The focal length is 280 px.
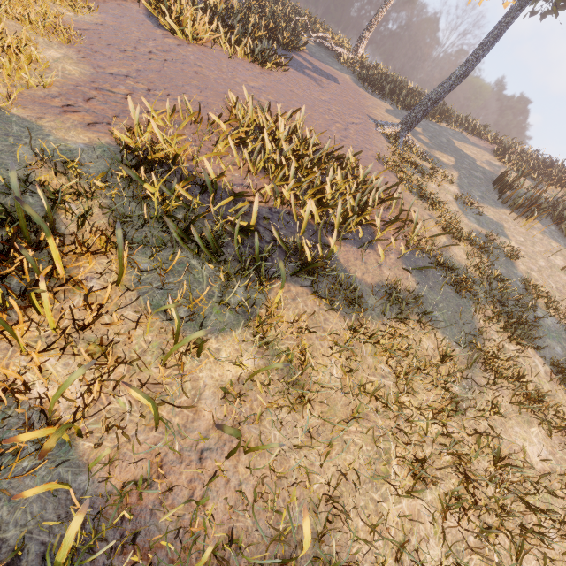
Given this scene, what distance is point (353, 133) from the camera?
12617 millimetres

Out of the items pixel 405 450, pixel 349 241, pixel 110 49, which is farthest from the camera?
pixel 110 49

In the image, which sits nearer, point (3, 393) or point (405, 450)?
point (3, 393)

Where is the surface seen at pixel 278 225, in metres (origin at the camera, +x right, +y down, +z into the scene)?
(-0.10, -1.24, 6.06)

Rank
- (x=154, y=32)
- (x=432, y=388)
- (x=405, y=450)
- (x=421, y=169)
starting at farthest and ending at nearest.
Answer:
(x=421, y=169) > (x=154, y=32) > (x=432, y=388) > (x=405, y=450)

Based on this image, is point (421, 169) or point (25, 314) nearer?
point (25, 314)

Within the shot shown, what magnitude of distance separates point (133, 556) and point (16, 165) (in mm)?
5285

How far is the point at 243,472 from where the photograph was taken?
9.82 feet

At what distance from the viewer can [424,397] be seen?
15.4 ft

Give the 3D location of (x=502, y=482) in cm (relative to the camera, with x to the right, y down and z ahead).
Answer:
(312, 283, 401)

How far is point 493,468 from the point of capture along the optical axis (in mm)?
4324

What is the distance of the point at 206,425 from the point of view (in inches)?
123

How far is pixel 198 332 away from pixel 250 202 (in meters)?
3.50

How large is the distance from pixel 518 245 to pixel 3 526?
14909mm

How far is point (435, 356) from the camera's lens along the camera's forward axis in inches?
207

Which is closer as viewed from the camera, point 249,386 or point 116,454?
point 116,454

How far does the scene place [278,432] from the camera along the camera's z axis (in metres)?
3.40

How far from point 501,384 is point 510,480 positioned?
2145 millimetres

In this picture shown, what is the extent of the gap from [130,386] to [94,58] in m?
9.90

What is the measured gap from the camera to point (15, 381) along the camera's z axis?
106 inches

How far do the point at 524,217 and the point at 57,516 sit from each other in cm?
1852

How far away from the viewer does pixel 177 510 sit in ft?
8.51

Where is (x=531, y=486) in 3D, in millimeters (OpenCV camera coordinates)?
(3475, 2856, 3965)
